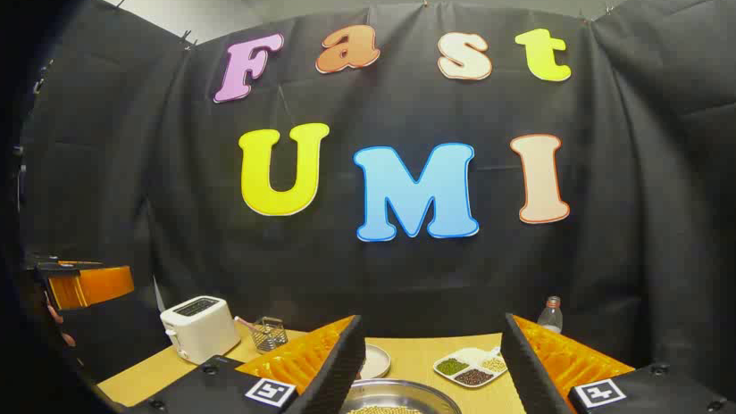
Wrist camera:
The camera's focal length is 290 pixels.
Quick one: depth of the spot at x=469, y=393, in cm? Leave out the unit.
46.6
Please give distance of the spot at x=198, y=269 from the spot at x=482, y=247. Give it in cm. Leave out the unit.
92.9
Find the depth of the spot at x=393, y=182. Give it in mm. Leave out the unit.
852
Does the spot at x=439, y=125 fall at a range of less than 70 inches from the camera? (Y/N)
Y
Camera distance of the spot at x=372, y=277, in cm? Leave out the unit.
85.0
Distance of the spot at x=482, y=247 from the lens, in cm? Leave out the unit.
79.2
